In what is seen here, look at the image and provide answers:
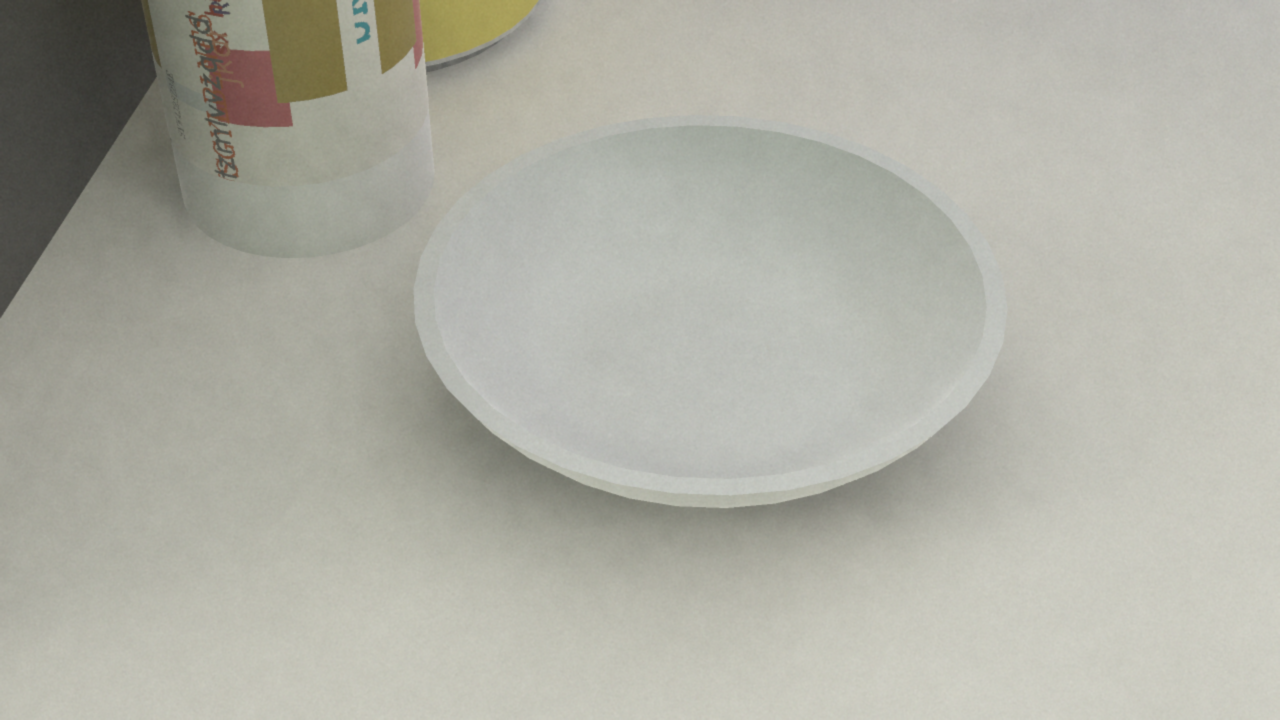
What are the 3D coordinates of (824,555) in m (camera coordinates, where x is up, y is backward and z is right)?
(-0.028, -0.259, 0.026)

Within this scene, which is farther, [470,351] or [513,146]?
[513,146]

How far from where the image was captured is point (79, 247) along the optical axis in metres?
0.311

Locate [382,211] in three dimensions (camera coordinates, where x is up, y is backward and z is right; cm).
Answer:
(2.5, -31.0, -4.4)

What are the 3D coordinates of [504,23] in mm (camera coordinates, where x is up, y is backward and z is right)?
(64, -351, -26)

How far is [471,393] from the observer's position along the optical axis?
25.4 cm

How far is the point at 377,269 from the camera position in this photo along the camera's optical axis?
306mm

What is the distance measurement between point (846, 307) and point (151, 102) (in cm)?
14.0

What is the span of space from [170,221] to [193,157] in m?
0.019

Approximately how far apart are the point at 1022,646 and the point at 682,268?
88 mm

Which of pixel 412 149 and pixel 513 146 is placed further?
pixel 513 146

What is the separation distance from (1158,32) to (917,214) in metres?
0.102

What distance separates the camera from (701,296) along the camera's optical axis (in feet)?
0.967

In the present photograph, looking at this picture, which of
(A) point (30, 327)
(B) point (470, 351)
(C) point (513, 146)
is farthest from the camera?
(C) point (513, 146)

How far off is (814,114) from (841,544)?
0.108 meters

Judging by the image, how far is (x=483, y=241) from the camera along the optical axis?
287 mm

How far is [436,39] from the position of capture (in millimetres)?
342

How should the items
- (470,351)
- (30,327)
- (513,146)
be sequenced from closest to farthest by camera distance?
(470,351) → (30,327) → (513,146)

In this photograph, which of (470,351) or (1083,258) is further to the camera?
(1083,258)

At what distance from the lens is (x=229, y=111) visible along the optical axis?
0.951 ft

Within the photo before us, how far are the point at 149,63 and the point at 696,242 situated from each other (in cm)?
11.6

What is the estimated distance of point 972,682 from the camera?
242 mm

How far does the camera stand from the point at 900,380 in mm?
276
